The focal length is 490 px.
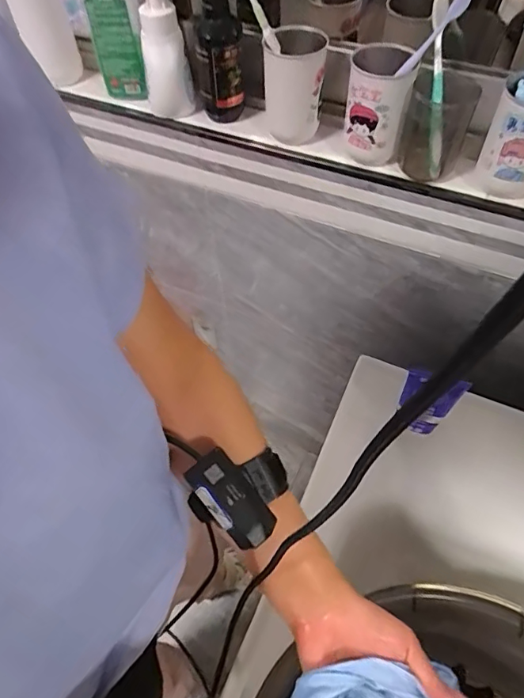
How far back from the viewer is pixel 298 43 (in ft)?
1.983

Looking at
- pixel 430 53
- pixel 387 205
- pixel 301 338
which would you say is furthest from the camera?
pixel 301 338

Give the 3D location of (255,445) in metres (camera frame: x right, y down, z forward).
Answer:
(-0.005, 0.077, 0.391)

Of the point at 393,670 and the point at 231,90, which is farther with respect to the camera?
the point at 231,90

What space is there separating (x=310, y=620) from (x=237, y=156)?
1.955 feet

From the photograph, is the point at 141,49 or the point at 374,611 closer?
the point at 374,611

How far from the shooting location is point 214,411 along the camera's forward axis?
365mm

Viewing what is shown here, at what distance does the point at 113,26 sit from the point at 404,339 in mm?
656

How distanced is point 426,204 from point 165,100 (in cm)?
39.8

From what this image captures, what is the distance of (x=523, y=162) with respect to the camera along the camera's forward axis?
55.2cm

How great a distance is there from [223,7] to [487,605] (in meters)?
0.725

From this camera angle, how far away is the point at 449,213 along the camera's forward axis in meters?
0.629

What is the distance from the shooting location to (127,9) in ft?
2.139

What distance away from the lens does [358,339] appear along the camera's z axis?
0.931 meters

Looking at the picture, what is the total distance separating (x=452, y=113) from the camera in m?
0.561

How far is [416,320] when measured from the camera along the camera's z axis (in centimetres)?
81.1

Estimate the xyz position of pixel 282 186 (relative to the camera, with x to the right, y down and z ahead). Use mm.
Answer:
(30, -235, 711)

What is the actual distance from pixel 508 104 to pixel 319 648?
574 mm

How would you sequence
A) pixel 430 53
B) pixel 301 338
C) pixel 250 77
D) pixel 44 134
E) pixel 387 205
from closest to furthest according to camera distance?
pixel 44 134
pixel 430 53
pixel 387 205
pixel 250 77
pixel 301 338

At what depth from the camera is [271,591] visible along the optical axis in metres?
0.381

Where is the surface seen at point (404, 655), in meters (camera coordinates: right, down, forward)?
(0.105, 0.226, 0.361)

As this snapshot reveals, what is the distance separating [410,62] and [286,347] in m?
0.609

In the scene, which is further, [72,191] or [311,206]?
[311,206]
